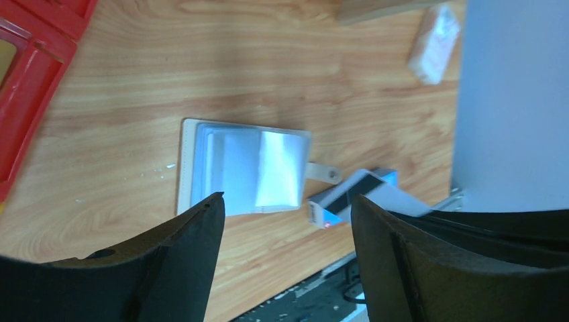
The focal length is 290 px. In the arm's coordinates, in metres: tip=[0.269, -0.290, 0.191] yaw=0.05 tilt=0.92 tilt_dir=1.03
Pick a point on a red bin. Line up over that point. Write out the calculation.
Red bin: at (27, 67)
Where the gripper would land: (182, 156)
Gap right in the picture ≈ -0.106 m
Gap up in the picture ≈ 0.070 m
Picture right, in the arm's axes = (cos(yaw), sin(yaw)) = (cos(0.05), sin(0.05)) = (0.999, 0.050)
Picture up, in the arm's axes = (-sin(yaw), cos(yaw)) = (-0.050, 0.999)
Move = gap right · picture right + gap up · picture up = -0.106 · (0.999, 0.050) + 0.070 · (-0.050, 0.999) = (-0.109, 0.065) m
Target = tip + move = (0.269, -0.290) + (-0.109, 0.065) = (0.160, -0.225) m
Distance to move = √((-0.109)² + 0.065²) = 0.127 m
Already lined up (within 0.02 m)? 0.127 ≥ 0.02, so no
